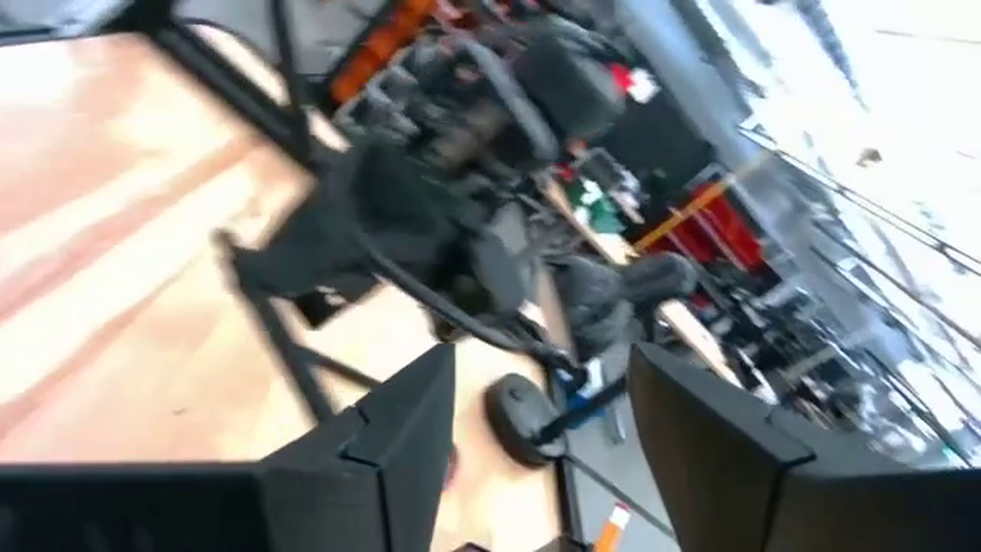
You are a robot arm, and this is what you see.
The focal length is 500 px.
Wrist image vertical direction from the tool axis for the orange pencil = down
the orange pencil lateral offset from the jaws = 9.6 cm right
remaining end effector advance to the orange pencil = 23.3 cm
